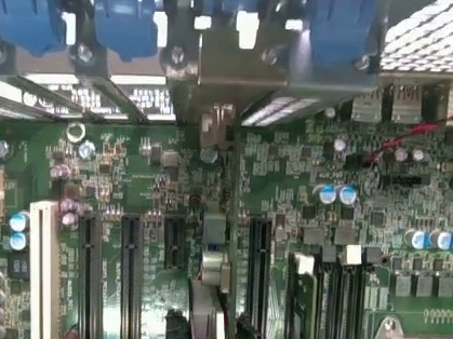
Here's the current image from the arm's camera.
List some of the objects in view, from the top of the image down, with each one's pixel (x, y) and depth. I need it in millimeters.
1. blue capacitor: [325, 193], 199 mm
2. blue capacitor: [347, 194], 198 mm
3. blue capacitor: [20, 221], 199 mm
4. black memory slot: [174, 226], 203 mm
5. blue capacitor: [17, 241], 200 mm

